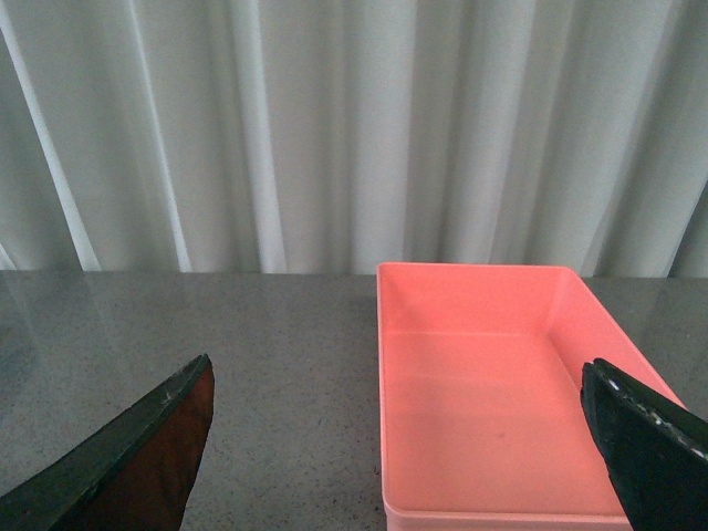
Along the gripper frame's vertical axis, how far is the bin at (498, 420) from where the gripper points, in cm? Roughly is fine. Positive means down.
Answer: +30
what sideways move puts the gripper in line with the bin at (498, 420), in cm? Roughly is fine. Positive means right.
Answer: +14
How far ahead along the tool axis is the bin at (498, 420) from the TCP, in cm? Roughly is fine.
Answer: 24
